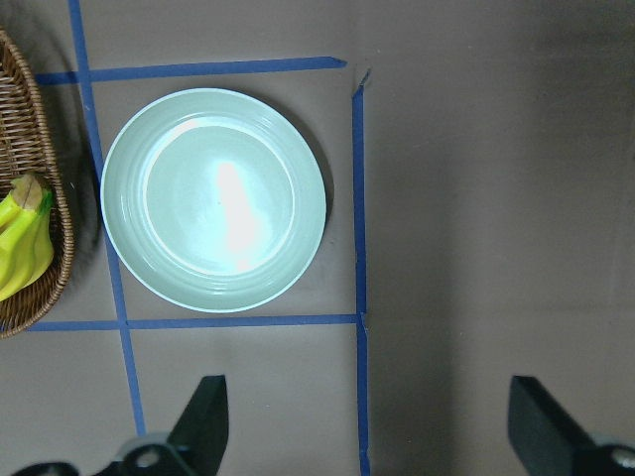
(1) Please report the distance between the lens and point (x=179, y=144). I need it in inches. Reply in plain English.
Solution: The distance between the lens and point (x=179, y=144) is 16.1 inches.
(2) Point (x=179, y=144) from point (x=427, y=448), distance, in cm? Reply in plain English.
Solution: The actual distance between point (x=179, y=144) and point (x=427, y=448) is close to 39.4 centimetres.
